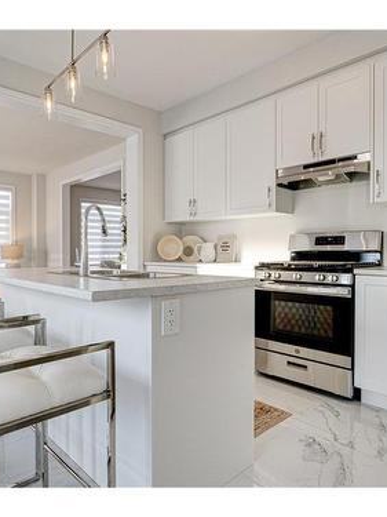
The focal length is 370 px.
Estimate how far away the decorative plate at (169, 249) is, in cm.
397.5
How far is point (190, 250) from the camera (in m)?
4.08
